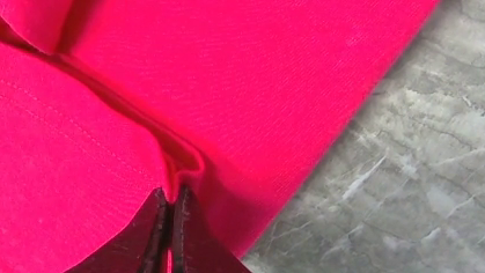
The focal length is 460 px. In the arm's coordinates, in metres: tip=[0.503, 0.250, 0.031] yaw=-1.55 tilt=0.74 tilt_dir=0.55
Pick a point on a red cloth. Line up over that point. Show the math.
Red cloth: at (45, 46)
Spot straight below the gripper: (177, 197)
Error right in the picture: about -0.041 m
Error up in the picture: about 0.049 m
Picture right, in the arm's axes = (cos(yaw), sin(yaw)) = (cos(-1.55), sin(-1.55)) = (0.021, -1.000)
Picture up, in the arm's axes = (-sin(yaw), cos(yaw)) = (1.000, 0.021)
Move = error right * picture right + error up * picture up = -0.041 * (0.021, -1.000) + 0.049 * (1.000, 0.021) = (0.048, 0.042) m
Target = tip + move = (0.503, 0.250) + (0.048, 0.042) = (0.551, 0.292) m
Length of the move = sqrt(0.048^2 + 0.042^2) = 0.064 m
Lined up before moving (within 0.02 m)? 0.064 >= 0.02, so no
